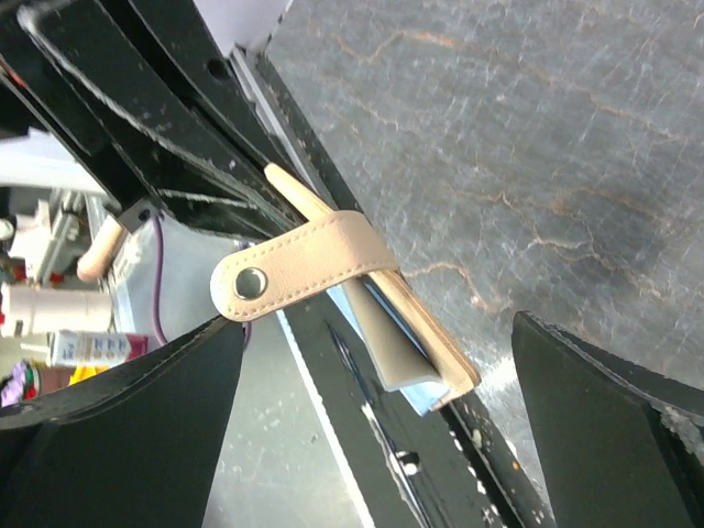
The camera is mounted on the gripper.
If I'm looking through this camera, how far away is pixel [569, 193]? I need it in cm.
32.0 centimetres.

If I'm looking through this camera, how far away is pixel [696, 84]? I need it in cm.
27.1 centimetres.

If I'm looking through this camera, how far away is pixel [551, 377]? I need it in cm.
11.2 centimetres.

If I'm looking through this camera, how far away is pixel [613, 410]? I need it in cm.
8.2 centimetres.

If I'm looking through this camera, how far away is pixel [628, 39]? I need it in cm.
30.4 centimetres.

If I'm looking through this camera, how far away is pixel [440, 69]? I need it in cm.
42.0 centimetres.

